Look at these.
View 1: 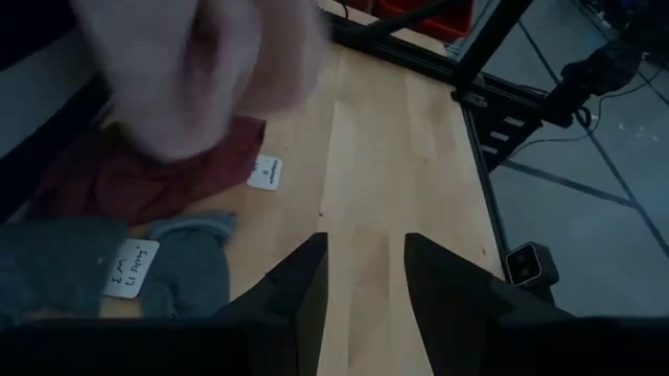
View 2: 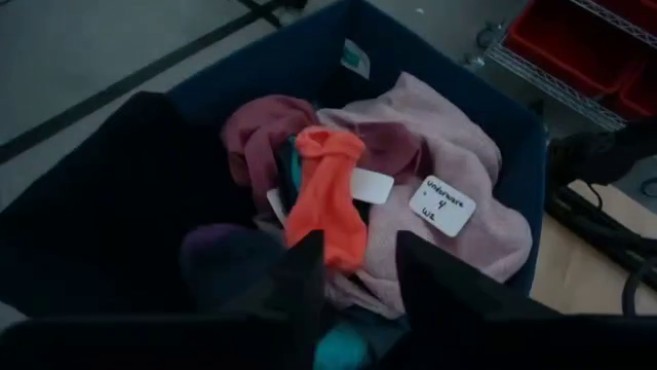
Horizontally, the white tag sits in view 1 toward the left.
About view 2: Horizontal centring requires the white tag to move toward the left.
